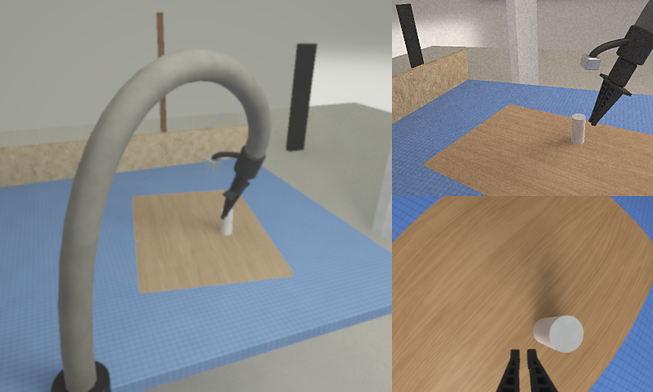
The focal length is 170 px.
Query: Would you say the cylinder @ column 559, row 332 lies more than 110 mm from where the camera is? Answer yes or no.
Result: yes
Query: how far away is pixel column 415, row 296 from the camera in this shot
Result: 191 mm
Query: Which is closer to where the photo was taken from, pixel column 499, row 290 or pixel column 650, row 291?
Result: pixel column 499, row 290
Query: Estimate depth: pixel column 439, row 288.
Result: 197 mm
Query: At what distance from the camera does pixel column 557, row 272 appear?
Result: 223 mm
